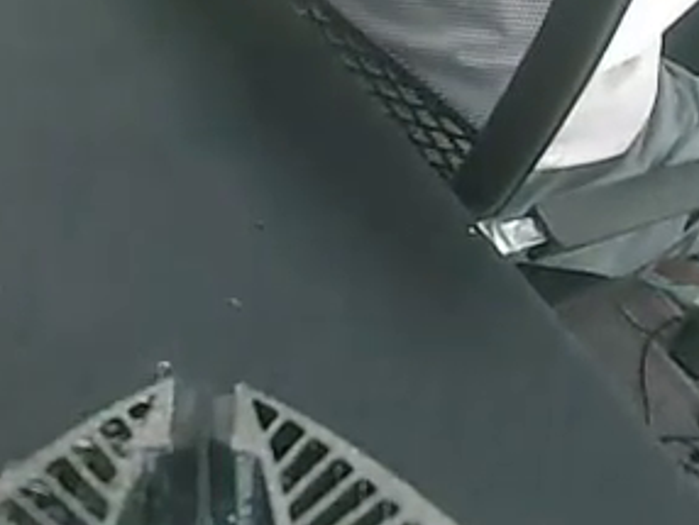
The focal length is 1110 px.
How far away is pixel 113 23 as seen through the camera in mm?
522

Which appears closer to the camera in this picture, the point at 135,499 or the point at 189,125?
the point at 135,499

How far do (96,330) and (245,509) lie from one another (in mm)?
330

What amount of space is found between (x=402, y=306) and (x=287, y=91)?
0.12 meters

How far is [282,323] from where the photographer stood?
1.566 feet

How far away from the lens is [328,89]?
22.05 inches

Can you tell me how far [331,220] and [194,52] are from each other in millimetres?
108

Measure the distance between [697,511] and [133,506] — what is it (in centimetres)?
45.8

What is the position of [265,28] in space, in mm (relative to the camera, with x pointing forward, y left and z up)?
(563, 43, 120)

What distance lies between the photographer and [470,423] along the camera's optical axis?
0.49 metres

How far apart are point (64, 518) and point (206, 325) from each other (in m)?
0.36

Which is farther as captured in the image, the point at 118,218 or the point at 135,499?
the point at 118,218

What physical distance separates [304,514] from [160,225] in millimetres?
375

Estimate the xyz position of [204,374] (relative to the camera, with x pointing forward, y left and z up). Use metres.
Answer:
(0.449, 0.059, -0.046)

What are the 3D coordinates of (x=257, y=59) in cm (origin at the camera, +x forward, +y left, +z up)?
(55.0, 4.6, 10.1)

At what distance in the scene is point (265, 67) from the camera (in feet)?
1.80

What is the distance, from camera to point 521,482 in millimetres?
489

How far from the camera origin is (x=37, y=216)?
0.45 metres

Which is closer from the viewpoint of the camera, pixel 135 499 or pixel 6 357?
pixel 135 499

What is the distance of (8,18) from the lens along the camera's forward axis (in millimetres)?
497

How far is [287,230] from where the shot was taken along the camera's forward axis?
0.50 metres
